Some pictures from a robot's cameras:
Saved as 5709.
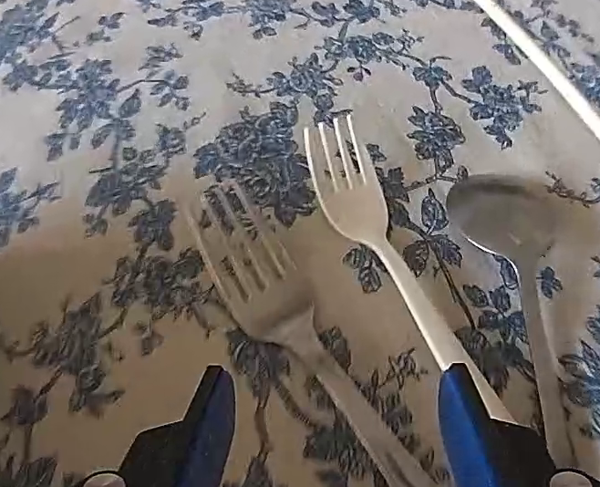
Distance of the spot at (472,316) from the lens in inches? About 7.3 inches.
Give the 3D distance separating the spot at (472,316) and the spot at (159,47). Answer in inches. About 8.2 inches.
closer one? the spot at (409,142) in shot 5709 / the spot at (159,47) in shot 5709 The spot at (409,142) in shot 5709.
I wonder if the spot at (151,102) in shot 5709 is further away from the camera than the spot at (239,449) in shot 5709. Yes.
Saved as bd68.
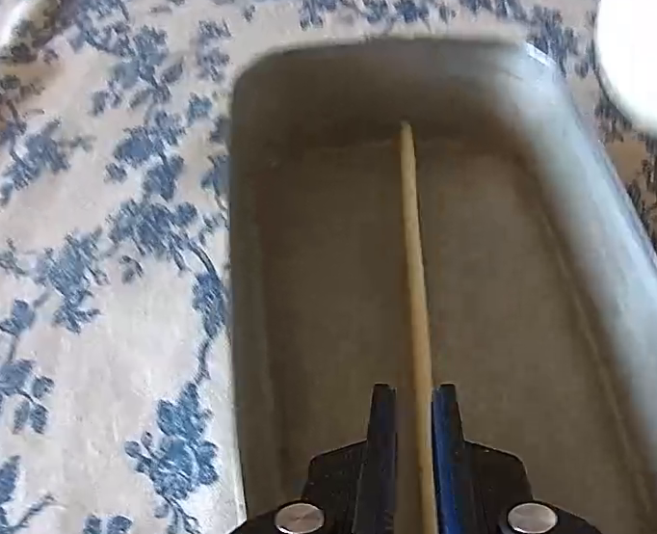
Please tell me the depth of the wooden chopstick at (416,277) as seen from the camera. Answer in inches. About 8.2 inches.
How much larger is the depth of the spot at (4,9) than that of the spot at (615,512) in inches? About 7.5 inches.
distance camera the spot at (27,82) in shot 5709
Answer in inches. About 10.7 inches.
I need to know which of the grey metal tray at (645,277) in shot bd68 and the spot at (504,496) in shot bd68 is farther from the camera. The grey metal tray at (645,277) in shot bd68.
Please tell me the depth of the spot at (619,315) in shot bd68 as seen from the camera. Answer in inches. About 7.2 inches.
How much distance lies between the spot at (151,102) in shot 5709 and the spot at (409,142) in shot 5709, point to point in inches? About 4.8 inches.
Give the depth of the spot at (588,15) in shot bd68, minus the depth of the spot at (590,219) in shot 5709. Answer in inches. 4.6 inches.
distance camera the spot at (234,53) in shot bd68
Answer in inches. About 11.9 inches.
